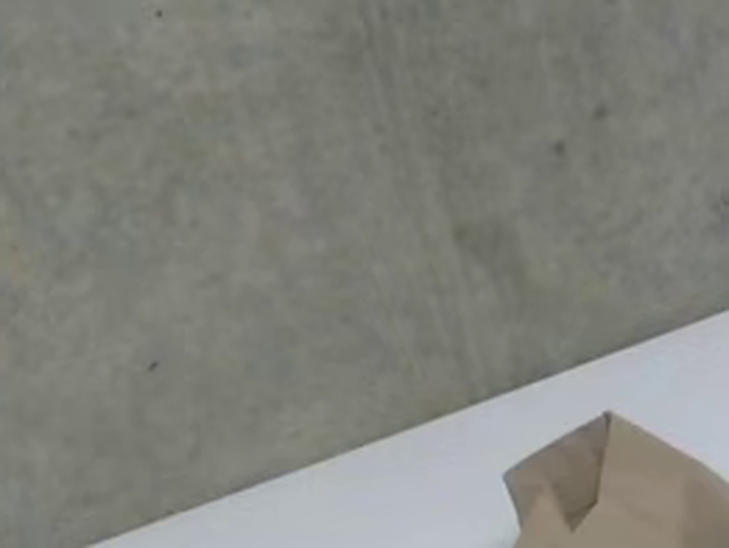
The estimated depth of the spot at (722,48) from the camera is 77.6 centimeters.
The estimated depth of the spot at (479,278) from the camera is 76.9 centimeters.
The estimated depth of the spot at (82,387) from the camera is 72.6 centimeters.
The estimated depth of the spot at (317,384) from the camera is 75.8 centimeters.
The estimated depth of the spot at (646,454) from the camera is 51.2 centimeters.
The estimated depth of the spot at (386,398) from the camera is 77.1 centimeters.
